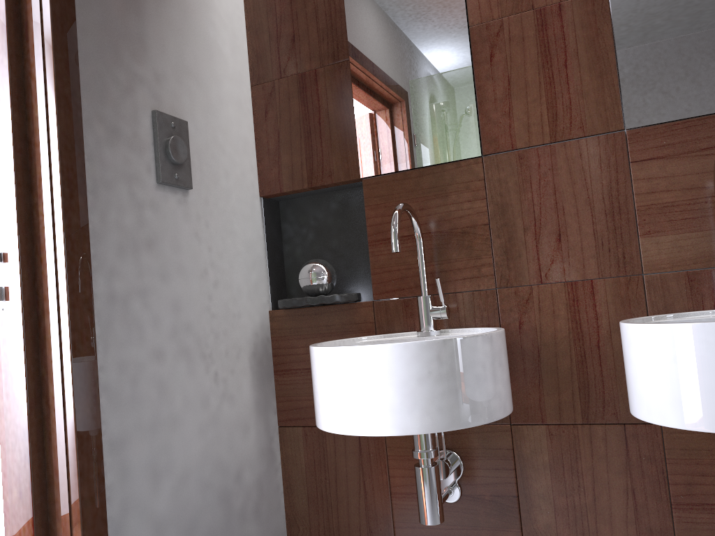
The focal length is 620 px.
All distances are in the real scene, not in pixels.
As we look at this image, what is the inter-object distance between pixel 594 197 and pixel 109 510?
3.86ft

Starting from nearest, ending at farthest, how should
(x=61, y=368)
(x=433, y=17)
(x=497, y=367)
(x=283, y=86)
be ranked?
(x=61, y=368), (x=497, y=367), (x=433, y=17), (x=283, y=86)

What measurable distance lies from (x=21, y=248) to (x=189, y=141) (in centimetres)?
49

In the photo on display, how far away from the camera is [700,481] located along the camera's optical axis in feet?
4.19

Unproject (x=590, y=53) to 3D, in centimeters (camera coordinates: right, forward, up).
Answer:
(52, 139, 48)

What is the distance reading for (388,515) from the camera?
1554 millimetres

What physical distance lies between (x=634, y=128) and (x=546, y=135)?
18cm

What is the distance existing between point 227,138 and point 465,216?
2.13 feet

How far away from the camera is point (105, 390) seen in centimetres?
116

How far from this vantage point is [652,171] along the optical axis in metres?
1.33

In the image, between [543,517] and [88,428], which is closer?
[88,428]

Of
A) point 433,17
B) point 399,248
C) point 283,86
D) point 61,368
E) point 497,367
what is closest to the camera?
point 61,368

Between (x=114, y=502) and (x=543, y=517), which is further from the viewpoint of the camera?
(x=543, y=517)

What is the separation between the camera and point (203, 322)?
145 centimetres

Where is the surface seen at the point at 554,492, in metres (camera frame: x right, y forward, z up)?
(0.44, 1.39, -0.51)

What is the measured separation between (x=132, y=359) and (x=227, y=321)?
1.08ft

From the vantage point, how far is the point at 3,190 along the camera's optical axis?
3.72ft

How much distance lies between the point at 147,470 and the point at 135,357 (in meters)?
0.23

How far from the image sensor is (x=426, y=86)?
154 centimetres

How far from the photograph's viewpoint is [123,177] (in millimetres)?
1266

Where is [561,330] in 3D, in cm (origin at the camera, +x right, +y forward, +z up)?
(46, 140, -14)

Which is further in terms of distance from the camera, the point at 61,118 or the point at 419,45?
the point at 419,45

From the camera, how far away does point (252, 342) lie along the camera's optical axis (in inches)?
63.8
